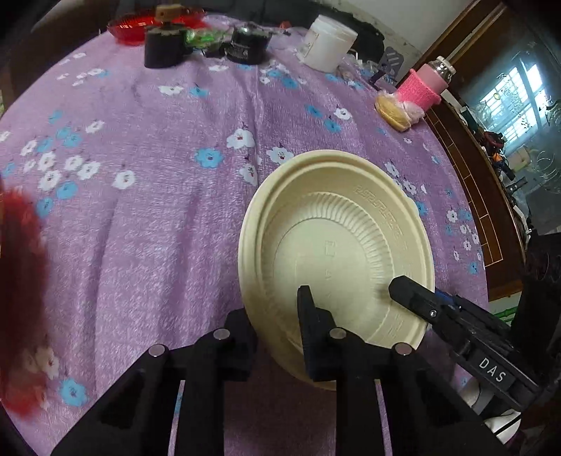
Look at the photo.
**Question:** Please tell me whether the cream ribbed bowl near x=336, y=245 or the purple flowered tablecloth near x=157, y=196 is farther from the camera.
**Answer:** Probably the cream ribbed bowl.

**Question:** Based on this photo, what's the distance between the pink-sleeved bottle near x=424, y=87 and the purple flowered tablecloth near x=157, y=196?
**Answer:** That's roughly 47.2 centimeters.

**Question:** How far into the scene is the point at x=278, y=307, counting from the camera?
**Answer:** 12.7 centimeters, roughly.

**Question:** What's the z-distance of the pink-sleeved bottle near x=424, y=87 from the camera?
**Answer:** Looks like 27.2 centimeters.

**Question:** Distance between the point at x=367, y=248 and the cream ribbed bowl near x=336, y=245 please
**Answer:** ~2.8 centimeters

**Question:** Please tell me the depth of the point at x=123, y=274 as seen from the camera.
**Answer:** The camera is 10.4 centimeters from the point at x=123, y=274.

